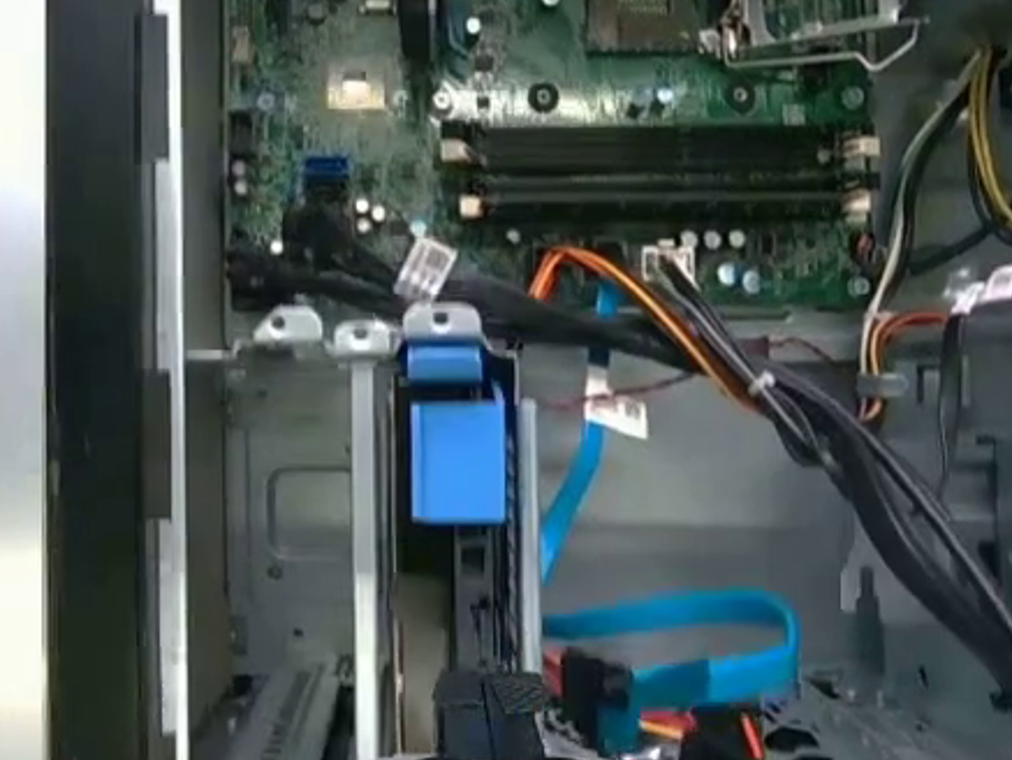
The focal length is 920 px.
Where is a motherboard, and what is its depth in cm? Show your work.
Pixel: (536, 24)
Edges: (228, 52), (862, 52)
Size in the image = 862 - 228 = 634 px
Actual size ≈ 23.5 cm
Depth = focal length · actual size / size in the image = 920 · 23.5 / 634 = 34.1 cm
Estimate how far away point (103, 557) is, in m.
0.19
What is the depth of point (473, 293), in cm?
27.9
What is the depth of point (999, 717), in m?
0.28
